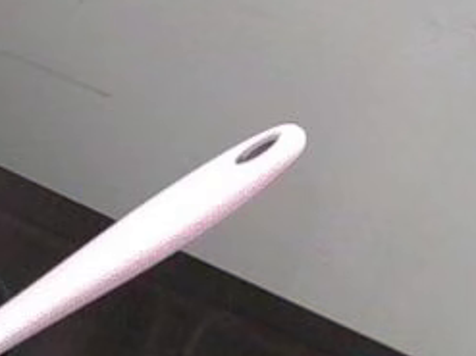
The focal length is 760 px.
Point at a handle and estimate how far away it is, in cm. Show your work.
Location: (211, 193)
Edges: (52, 270), (77, 309)
Size in pixels = √((77 − 52)² + (309 − 270)²) = 46 px
Physical size ≈ 1.0 cm
Depth = focal length × physical size ÷ size in pixels = 760 × 1.0 ÷ 46 = 16.5 cm
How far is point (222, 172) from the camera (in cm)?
16.1
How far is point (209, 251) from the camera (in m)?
0.781
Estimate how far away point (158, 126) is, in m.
0.749
